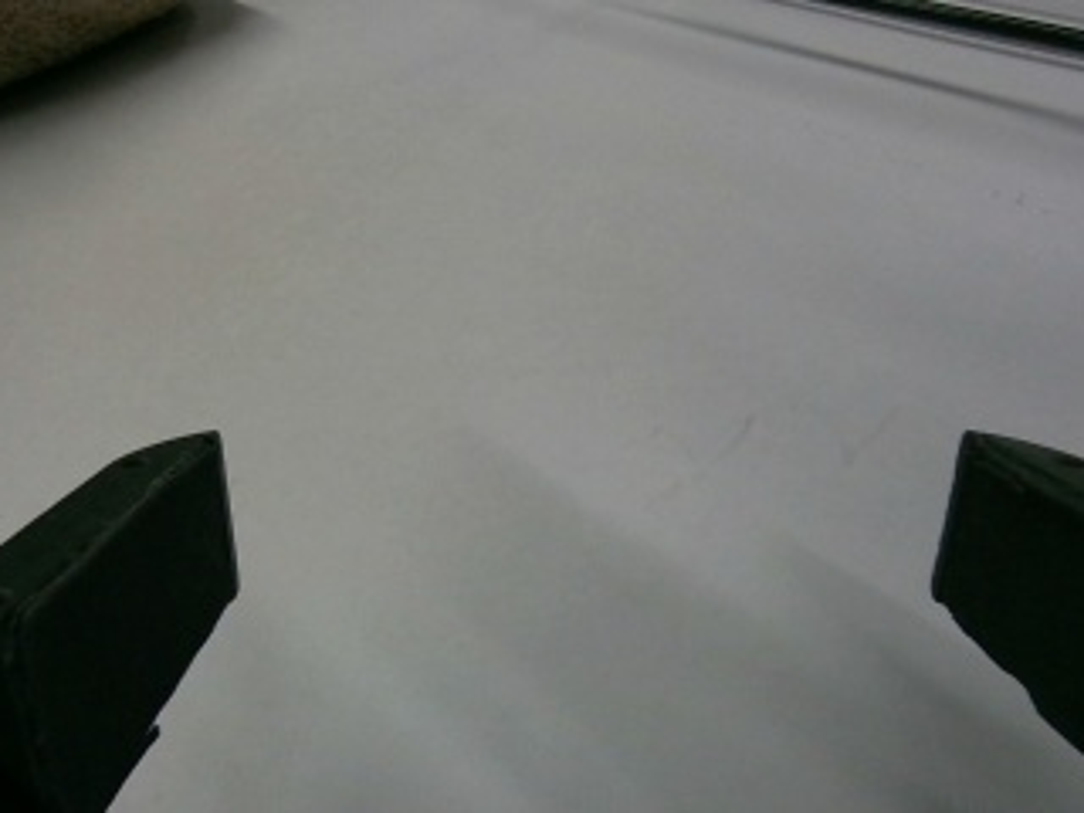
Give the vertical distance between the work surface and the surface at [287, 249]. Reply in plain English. Its height is 0 mm.
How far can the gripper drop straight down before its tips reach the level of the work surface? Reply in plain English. I'd estimate 28 mm.
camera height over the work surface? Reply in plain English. It's 124 mm up.
